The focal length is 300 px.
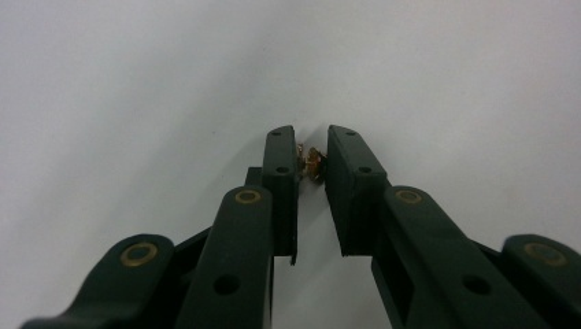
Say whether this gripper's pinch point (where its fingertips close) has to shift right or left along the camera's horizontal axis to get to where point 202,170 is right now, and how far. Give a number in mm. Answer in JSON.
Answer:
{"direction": "left", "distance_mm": 40}

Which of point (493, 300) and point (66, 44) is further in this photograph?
point (66, 44)

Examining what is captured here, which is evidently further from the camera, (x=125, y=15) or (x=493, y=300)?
(x=125, y=15)

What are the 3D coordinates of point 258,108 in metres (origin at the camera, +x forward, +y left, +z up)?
(0.114, 0.012, 0.021)

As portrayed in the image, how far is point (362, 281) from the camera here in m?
0.12

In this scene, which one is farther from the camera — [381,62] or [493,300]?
[381,62]

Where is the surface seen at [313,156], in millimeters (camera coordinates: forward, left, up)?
(103, -8, 3)

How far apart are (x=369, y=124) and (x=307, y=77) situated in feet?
0.10

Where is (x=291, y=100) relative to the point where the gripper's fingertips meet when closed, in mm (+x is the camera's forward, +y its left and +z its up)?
(5, 4, 20)

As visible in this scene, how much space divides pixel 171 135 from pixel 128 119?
1.9 centimetres

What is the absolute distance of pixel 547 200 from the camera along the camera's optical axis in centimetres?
10.8

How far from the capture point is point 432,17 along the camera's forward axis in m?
0.11

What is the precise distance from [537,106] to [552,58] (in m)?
0.02

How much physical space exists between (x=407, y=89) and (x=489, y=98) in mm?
29

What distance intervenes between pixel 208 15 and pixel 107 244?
4.01 inches

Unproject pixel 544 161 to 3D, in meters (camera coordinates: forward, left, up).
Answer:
(0.107, -0.092, 0.001)

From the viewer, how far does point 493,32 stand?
105 mm

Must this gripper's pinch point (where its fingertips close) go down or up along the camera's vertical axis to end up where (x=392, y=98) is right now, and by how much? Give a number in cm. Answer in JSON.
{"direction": "up", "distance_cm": 2.0}

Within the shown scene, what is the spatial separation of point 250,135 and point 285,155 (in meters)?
0.03

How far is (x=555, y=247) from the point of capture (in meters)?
0.06

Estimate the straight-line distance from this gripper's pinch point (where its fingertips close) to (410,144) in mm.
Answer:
40

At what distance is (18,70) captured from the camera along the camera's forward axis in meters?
0.12

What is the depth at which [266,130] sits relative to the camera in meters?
0.12

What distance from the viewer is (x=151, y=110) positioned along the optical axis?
11.8 cm

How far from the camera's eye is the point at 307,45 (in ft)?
0.36
